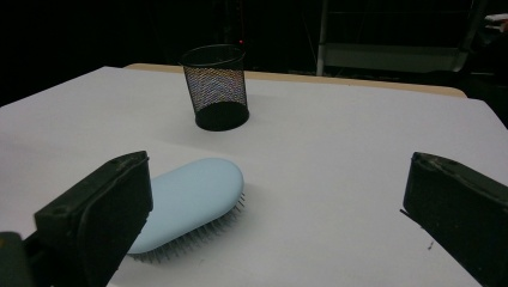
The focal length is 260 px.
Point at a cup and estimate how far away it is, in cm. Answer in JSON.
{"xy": [213, 107], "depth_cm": 34.9}
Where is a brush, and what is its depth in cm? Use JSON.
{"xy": [197, 191], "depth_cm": 21.0}
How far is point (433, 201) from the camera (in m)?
0.078
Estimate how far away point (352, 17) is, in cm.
174.0
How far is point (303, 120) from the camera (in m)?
0.380
